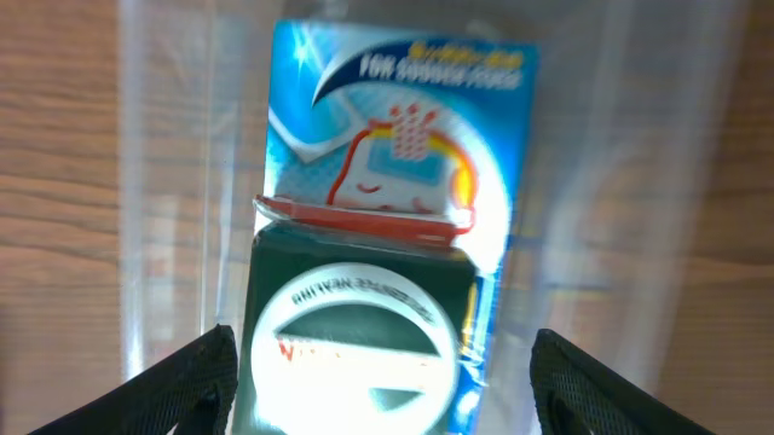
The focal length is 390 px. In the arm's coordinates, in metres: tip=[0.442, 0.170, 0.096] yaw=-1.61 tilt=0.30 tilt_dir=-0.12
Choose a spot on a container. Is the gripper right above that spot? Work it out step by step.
Container: at (637, 56)
Where the gripper would land: (379, 257)
Error right in the image: about 0.121 m
Error up in the image: about 0.099 m
Image right, in the arm's axes = (cos(yaw), sin(yaw)) = (cos(-1.61), sin(-1.61)) = (-0.039, -0.999)
Image up, in the arm's axes = (-sin(yaw), cos(yaw)) = (0.999, -0.039)
Move = error right * image right + error up * image up = 0.121 * (-0.039, -0.999) + 0.099 * (0.999, -0.039) = (0.094, -0.125) m
Target = tip + move = (0.442, 0.170) + (0.094, -0.125) = (0.536, 0.045) m
Length of the move = sqrt(0.094^2 + (-0.125)^2) = 0.156 m
Lined up (within 0.02 m)? 0.156 >= 0.02, so no
